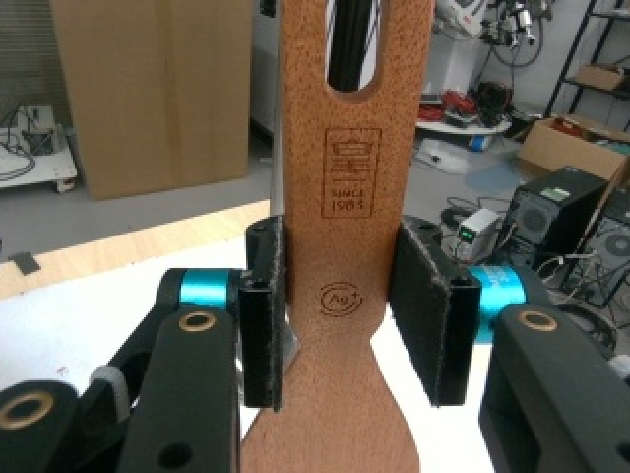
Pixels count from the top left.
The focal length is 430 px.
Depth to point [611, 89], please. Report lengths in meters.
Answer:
2.574m
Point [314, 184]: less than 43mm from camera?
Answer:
no
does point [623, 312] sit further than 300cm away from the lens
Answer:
no
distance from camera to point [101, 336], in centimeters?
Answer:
42.7cm
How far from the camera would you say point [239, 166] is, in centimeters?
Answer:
210.4cm
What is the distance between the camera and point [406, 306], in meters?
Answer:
0.091m
